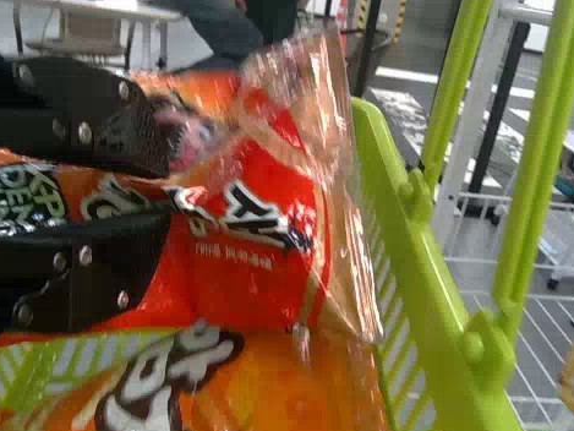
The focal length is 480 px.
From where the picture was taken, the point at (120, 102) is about 14.2 cm away.
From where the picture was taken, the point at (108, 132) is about 14.0 cm away.
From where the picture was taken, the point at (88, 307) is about 13.7 cm away.
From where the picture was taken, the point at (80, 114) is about 13.0 cm away.
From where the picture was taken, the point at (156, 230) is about 16.5 cm away.
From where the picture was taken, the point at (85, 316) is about 13.5 cm away.
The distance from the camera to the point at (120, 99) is 14.2 cm.
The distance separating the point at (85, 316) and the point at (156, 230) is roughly 3.8 cm.
